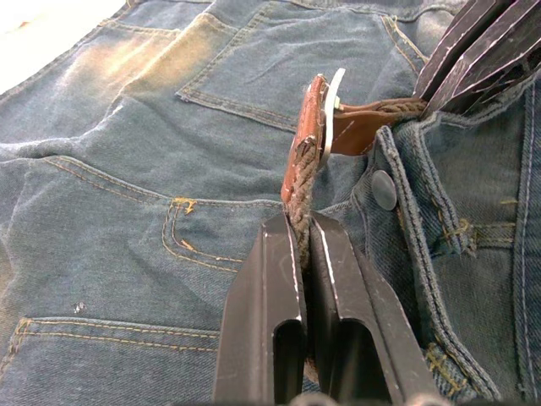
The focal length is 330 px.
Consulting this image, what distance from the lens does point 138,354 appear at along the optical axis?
15.4 centimetres

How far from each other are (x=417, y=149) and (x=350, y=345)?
0.08m

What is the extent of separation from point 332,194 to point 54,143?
8.06 inches

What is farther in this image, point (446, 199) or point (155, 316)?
point (155, 316)

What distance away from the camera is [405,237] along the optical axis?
112 mm

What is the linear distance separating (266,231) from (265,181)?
0.384ft

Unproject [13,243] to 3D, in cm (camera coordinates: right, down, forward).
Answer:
(-15.4, 2.6, 20.0)

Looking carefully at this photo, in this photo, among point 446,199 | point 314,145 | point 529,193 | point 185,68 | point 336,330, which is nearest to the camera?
point 336,330

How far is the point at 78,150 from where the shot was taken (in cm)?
23.2

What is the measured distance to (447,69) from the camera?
0.13 meters

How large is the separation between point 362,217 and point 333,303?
0.08 meters

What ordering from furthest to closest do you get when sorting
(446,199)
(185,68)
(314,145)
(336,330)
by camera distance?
(185,68) → (446,199) → (314,145) → (336,330)

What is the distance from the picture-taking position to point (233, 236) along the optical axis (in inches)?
6.87

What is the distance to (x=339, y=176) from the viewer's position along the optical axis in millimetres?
178

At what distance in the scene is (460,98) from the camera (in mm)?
123

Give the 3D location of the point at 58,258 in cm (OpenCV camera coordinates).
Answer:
(-12.3, 3.4, 19.6)

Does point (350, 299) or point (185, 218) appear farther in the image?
point (185, 218)

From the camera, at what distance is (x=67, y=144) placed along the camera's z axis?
0.24 metres

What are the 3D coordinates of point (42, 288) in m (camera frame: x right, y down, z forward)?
(-0.127, 0.049, 0.186)

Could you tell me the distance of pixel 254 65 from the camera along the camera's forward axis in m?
0.27

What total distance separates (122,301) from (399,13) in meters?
0.28

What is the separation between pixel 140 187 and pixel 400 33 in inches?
8.44

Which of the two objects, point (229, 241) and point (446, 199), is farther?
point (229, 241)
